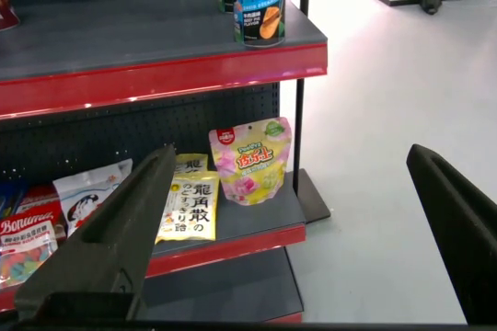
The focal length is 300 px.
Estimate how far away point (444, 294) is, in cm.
115.9
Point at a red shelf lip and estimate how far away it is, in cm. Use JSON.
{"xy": [48, 95], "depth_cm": 33.6}
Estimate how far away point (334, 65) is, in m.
2.28
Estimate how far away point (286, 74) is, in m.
0.39
